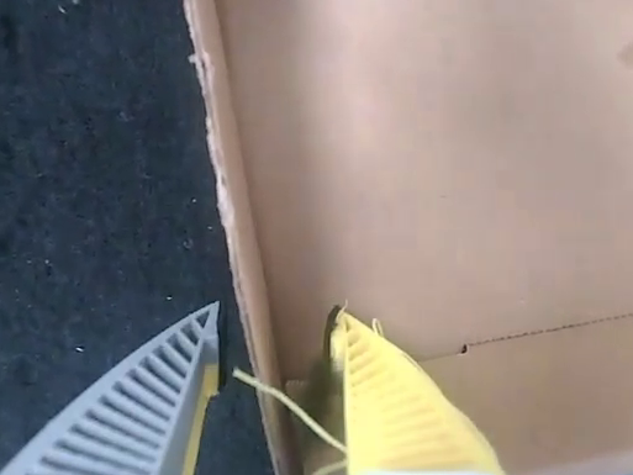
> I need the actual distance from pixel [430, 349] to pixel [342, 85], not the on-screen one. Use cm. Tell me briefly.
About 7.5 cm.
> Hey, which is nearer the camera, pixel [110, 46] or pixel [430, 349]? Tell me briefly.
It looks like pixel [110, 46] is nearer.
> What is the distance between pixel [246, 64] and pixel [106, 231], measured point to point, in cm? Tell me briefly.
Straight line: 5.6 cm.
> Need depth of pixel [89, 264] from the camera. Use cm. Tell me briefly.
Its depth is about 13.9 cm.
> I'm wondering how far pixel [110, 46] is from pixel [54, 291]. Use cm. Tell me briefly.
About 6.2 cm.
